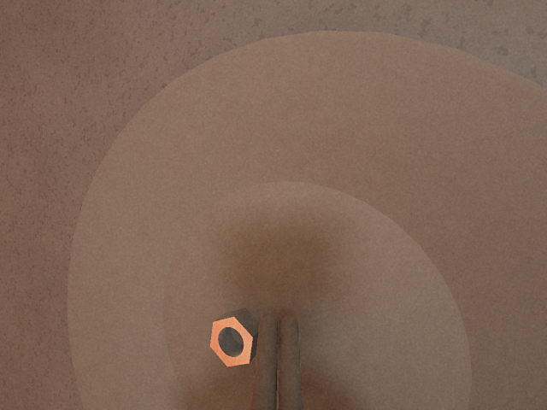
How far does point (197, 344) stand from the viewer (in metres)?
0.14

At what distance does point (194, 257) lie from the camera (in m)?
0.14

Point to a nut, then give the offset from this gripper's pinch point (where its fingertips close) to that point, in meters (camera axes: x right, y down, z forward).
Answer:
(227,341), offset (-0.022, 0.008, 0.013)

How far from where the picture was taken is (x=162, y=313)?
14.4 centimetres

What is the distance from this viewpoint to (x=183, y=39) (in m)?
0.14

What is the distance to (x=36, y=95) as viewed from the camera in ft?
0.61

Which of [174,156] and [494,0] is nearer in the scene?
[494,0]

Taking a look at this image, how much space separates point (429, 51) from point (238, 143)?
7.2 cm

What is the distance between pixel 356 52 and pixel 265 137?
0.04m

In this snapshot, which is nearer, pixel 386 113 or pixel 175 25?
pixel 386 113

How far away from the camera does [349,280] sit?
0.348 ft

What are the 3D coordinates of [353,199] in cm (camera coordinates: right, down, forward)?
(3.0, -0.2, 10.5)

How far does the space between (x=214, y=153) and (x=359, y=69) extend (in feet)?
0.21

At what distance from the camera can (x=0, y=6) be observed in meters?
0.20

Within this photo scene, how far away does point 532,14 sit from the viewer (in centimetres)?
8.6

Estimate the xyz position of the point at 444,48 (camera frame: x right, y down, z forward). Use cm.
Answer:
(4.7, -4.4, 7.7)

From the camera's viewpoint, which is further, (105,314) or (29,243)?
(29,243)

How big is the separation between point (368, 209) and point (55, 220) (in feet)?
0.65

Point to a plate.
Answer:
(321, 231)
